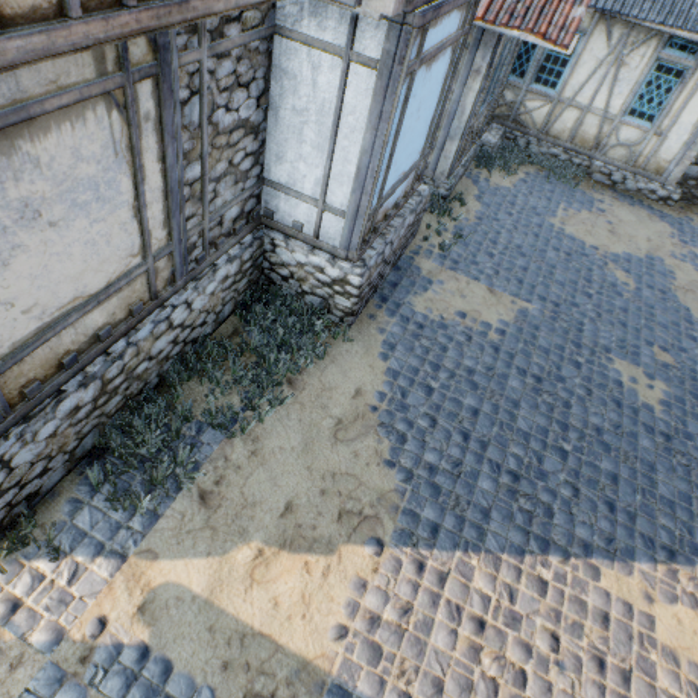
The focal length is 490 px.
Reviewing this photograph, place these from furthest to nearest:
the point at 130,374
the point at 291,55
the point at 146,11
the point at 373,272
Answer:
the point at 373,272, the point at 291,55, the point at 130,374, the point at 146,11

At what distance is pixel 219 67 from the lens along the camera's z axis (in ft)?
16.6

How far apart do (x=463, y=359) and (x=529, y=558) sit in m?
3.10

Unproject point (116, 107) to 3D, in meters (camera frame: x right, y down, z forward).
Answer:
(-1.91, -1.96, 4.03)

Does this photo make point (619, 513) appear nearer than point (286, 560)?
No

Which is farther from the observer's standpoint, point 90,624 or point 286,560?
point 286,560

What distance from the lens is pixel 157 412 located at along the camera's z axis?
5680mm

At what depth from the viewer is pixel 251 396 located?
6253 millimetres

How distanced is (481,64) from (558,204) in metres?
4.26

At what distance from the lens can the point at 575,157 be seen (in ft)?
45.1

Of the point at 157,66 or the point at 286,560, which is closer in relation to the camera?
the point at 157,66

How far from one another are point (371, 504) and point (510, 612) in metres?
1.82

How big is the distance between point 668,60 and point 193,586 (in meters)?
14.5

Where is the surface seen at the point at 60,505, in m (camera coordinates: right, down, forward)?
(-3.01, 1.64, 4.83)

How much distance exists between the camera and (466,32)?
736cm

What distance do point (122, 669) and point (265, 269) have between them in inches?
215

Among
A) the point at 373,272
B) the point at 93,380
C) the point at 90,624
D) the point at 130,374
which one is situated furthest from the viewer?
the point at 373,272

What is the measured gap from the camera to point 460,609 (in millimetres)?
4969

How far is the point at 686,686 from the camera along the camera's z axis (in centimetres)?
491

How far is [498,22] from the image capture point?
859 cm

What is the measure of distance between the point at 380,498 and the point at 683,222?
11.9m

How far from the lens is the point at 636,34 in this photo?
39.2 ft

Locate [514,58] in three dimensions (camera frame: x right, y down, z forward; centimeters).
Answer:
(395, -695, 1241)
